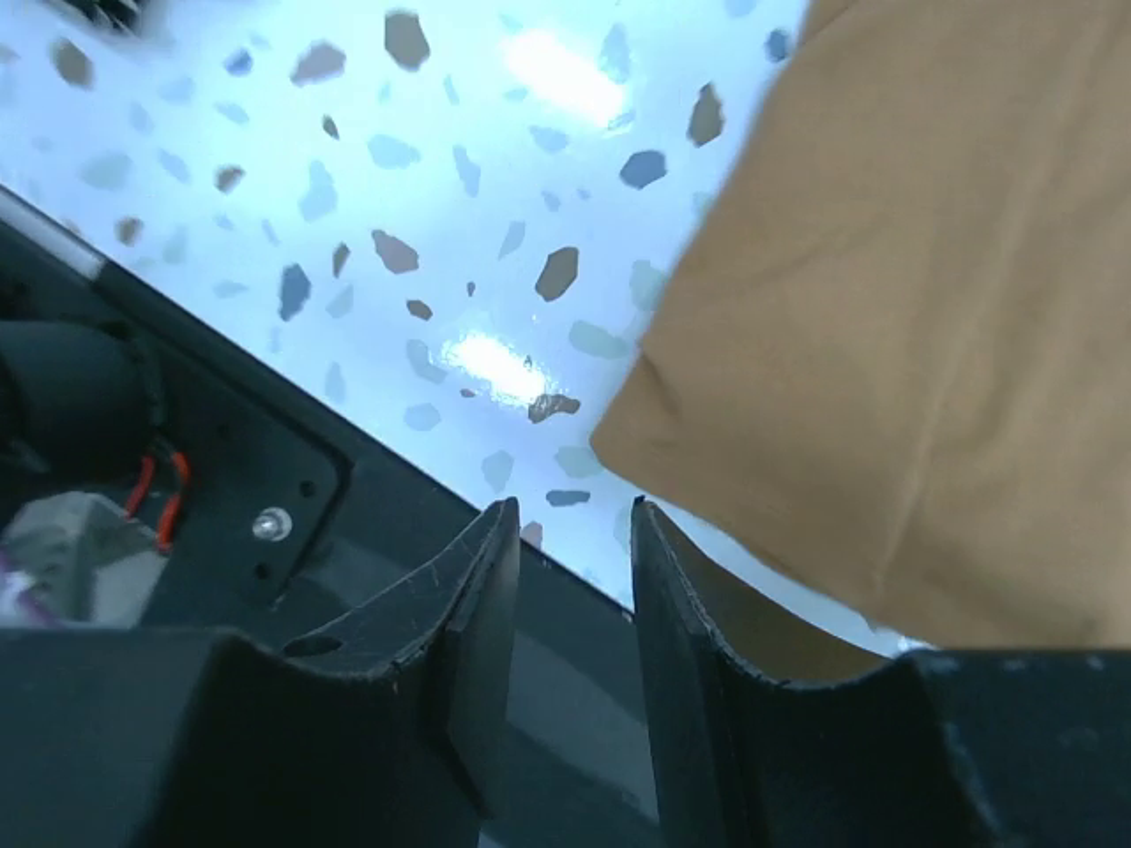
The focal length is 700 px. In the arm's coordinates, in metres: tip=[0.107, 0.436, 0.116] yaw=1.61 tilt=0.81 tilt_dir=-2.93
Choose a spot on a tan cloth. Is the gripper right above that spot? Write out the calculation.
Tan cloth: pixel (877, 387)
Spot straight below the gripper: (626, 463)
Gap right in the picture: about 0.083 m
Gap up in the picture: about 0.027 m
Picture right, in the arm's axes = (cos(yaw), sin(yaw)) = (cos(1.61), sin(1.61)) = (-0.039, 0.999)
Picture up, in the arm's axes = (-sin(yaw), cos(yaw)) = (-0.999, -0.039)
Move = gap right * picture right + gap up * picture up = 0.083 * (-0.039, 0.999) + 0.027 * (-0.999, -0.039) = (-0.030, 0.082) m
Goal = tip + move = (0.107, 0.436) + (-0.030, 0.082) = (0.077, 0.518) m
Distance to move = sqrt((-0.030)^2 + 0.082^2) = 0.087 m
Lined up (within 0.02 m)? 0.087 >= 0.02, so no
